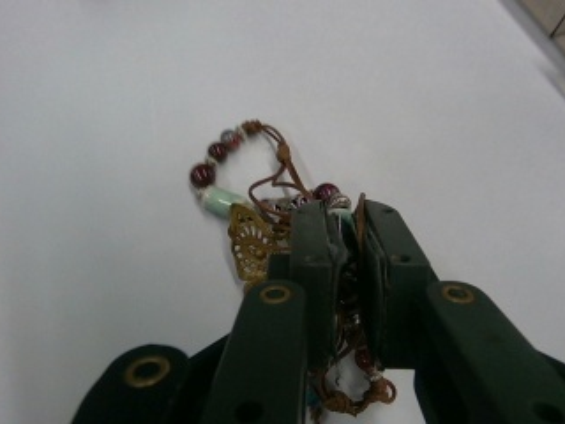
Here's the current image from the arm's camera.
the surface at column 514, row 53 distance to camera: 17.3 cm
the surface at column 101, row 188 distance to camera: 15.5 cm
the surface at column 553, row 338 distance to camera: 11.9 cm
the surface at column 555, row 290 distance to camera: 12.6 cm
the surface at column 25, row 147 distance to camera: 16.4 cm
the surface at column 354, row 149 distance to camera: 15.6 cm
